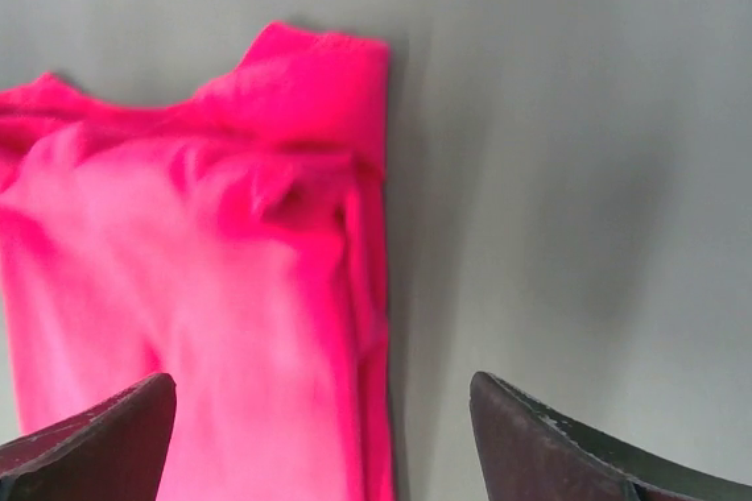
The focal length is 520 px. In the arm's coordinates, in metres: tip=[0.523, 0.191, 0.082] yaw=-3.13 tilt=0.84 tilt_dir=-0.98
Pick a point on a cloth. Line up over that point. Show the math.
Cloth: pixel (195, 240)
Spot straight below the gripper: (404, 340)
Gap right in the image ≈ -0.071 m
Gap up in the image ≈ 0.037 m
Image right, in the arm's axes = (cos(yaw), sin(yaw)) = (cos(-3.13), sin(-3.13)) = (-1.000, -0.012)
Image up, in the arm's axes = (-sin(yaw), cos(yaw)) = (0.012, -1.000)
Move = gap right × image right + gap up × image up = -0.071 × (-1.000, -0.012) + 0.037 × (0.012, -1.000) = (0.071, -0.036) m
Goal = tip + move = (0.523, 0.191) + (0.071, -0.036) = (0.594, 0.155) m
Distance to move = √(0.071² + (-0.036)²) = 0.080 m
Lined up before moving (within 0.02 m)? 0.080 ≥ 0.02, so no
